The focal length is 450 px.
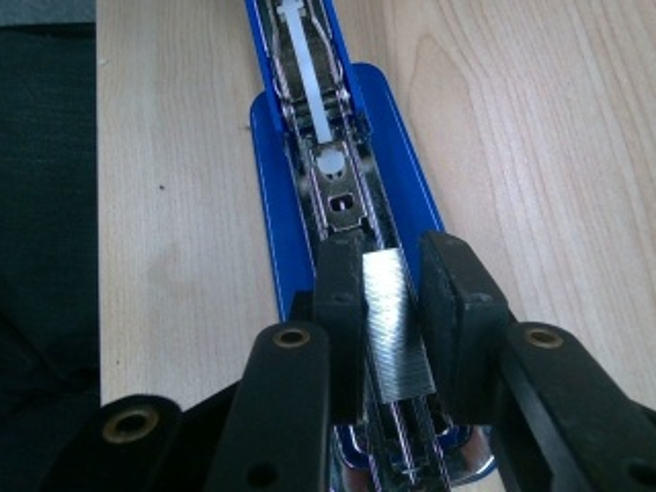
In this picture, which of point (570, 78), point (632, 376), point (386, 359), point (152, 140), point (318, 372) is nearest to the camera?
point (318, 372)

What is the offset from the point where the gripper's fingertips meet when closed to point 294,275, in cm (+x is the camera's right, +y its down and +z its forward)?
(-2.6, 0.2, 2.2)

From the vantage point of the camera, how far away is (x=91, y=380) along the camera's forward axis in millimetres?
254

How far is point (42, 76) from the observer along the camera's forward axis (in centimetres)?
21.7

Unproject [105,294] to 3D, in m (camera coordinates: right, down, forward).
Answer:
(-0.076, 0.016, 0.156)

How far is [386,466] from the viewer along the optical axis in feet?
0.283

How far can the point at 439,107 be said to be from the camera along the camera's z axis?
15.2cm

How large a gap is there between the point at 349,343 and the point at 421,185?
7.5 centimetres

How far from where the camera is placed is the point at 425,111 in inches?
6.00

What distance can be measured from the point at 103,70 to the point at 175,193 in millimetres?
63

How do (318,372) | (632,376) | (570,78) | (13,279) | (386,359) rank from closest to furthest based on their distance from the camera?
(318,372)
(386,359)
(632,376)
(570,78)
(13,279)

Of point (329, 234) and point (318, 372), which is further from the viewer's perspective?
point (329, 234)

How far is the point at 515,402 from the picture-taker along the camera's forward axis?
0.066m

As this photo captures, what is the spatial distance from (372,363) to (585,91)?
0.122 meters

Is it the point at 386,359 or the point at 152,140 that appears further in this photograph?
the point at 152,140

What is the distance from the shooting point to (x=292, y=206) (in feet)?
0.457

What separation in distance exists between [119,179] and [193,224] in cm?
3.5

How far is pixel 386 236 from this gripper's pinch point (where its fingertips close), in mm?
9

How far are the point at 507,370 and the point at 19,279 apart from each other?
0.234m

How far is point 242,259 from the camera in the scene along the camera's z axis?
5.93 inches

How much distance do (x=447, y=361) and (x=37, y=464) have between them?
22.4 centimetres

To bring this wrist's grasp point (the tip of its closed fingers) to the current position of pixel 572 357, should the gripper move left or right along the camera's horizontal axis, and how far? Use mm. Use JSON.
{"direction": "right", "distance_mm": 20}

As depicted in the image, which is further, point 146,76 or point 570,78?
point 146,76

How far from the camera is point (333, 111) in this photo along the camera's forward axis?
4.94 inches

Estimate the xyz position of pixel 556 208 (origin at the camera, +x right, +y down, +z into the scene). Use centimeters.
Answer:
(7.3, -1.2, 13.8)

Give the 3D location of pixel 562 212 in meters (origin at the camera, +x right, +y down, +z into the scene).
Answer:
(0.075, -0.011, 0.138)

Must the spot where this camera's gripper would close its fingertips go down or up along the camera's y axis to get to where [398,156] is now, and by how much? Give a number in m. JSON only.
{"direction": "up", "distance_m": 0.035}
